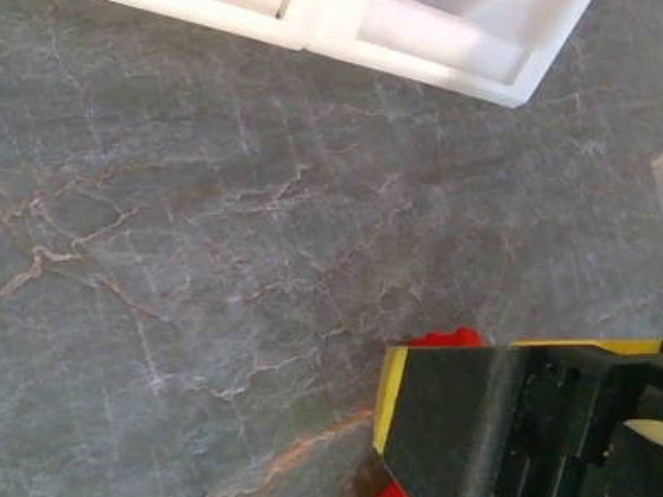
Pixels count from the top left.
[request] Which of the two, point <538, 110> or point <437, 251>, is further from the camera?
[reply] Point <538, 110>
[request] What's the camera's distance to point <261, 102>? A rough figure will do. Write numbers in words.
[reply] Twenty-six centimetres
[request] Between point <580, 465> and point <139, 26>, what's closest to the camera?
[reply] Point <580, 465>
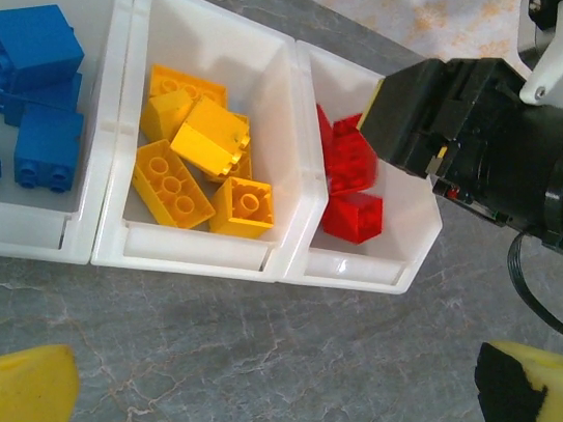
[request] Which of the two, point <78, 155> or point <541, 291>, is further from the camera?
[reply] Point <541, 291>
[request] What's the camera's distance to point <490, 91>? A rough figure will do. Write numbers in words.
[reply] Nineteen centimetres
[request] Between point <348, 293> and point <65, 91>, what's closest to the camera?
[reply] Point <65, 91>
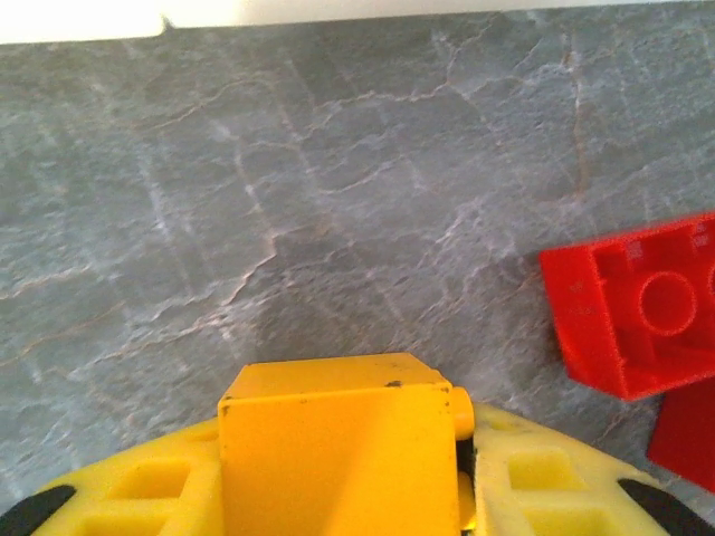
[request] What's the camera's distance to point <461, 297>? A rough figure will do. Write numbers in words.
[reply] Eleven centimetres
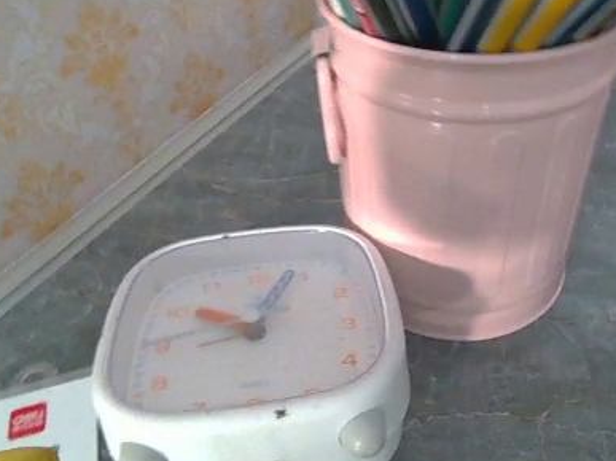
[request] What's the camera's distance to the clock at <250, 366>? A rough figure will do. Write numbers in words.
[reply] Eighteen centimetres
